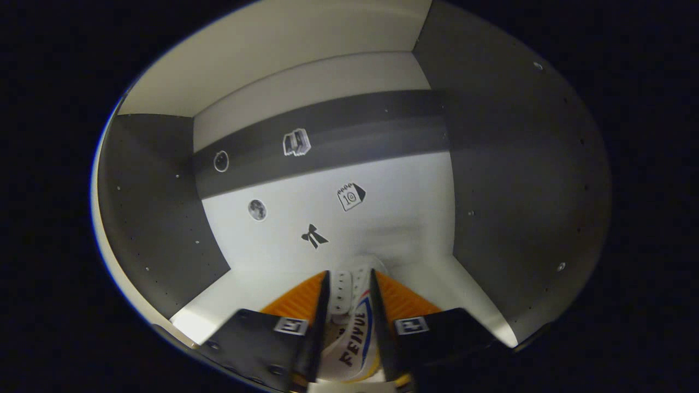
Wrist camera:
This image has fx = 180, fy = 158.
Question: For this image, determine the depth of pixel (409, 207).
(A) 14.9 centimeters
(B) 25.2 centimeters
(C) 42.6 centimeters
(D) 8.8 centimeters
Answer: B

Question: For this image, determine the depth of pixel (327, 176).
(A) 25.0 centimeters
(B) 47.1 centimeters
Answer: A

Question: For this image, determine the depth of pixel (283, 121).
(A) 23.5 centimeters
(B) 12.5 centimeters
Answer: A

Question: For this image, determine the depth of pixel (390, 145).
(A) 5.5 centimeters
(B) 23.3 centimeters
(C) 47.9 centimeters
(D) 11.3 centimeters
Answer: B

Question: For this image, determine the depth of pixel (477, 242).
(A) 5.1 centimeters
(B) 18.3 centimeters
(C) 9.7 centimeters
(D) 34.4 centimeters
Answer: B

